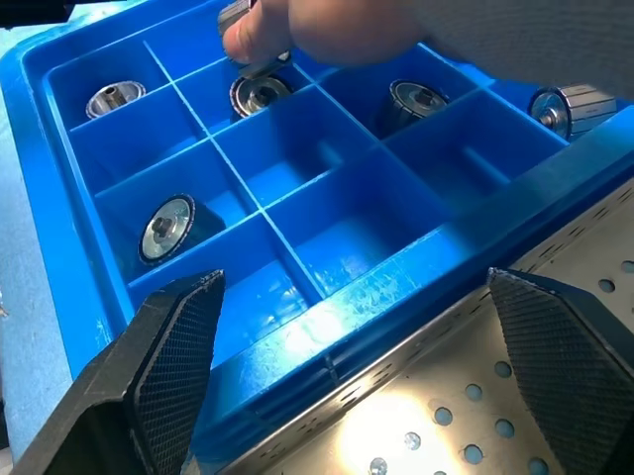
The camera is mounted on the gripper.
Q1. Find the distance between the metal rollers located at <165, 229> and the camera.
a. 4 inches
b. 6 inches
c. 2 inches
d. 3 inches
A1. b

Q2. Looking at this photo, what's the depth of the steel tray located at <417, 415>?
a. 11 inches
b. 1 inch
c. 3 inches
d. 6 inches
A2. d

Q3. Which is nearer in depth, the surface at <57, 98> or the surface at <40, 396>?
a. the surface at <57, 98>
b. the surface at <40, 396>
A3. b

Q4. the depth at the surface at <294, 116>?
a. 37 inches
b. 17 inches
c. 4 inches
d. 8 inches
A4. d

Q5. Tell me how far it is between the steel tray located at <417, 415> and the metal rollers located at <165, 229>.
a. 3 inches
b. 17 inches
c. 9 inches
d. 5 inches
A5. d

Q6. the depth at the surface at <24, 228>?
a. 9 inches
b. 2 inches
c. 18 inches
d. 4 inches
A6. a

